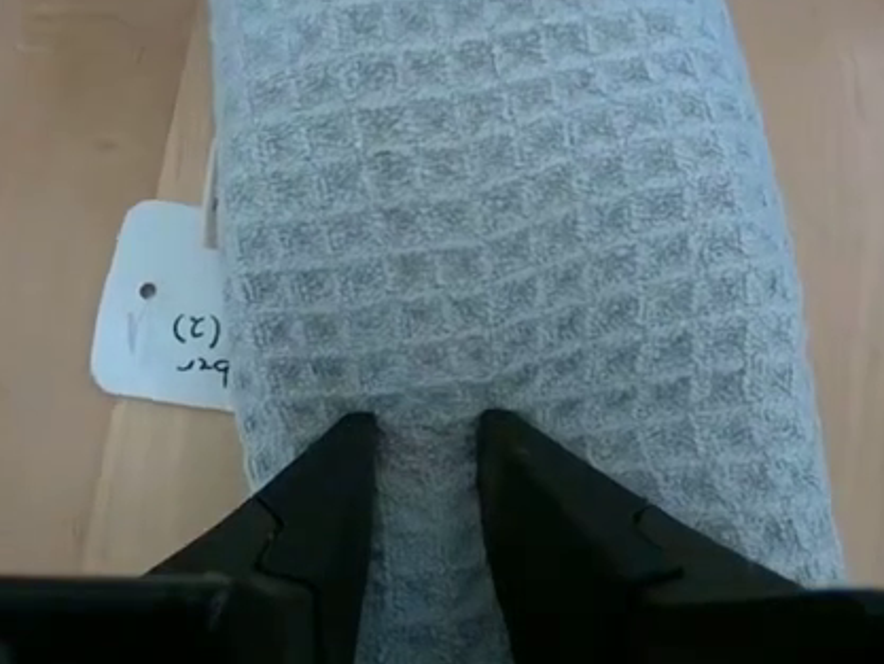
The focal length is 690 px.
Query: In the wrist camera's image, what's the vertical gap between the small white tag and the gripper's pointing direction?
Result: Up: 17 millimeters
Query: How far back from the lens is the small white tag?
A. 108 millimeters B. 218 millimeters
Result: A
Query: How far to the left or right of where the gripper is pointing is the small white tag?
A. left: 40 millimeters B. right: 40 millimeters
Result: A
